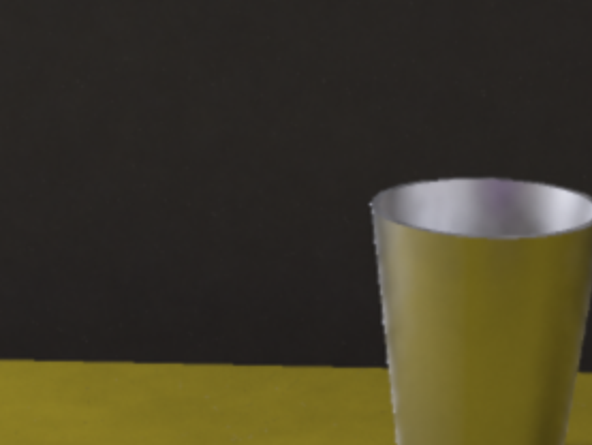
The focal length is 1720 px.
<question>Need the farther of the spot at pixel (x=426, y=161) and the spot at pixel (x=578, y=349) from the camera.
A) the spot at pixel (x=578, y=349) B) the spot at pixel (x=426, y=161)</question>
<answer>B</answer>
<question>Compared with the cup at (x=484, y=330), is the spot at pixel (x=229, y=52) farther from the camera?
A) No B) Yes</question>
<answer>B</answer>
<question>How far from the camera would you say the spot at pixel (x=537, y=345) is?
A) 104.0 cm B) 58.2 cm</question>
<answer>B</answer>
<question>What's the distance to the spot at pixel (x=398, y=24) from the camera position?
A) 44.4 cm B) 79.4 cm</question>
<answer>B</answer>
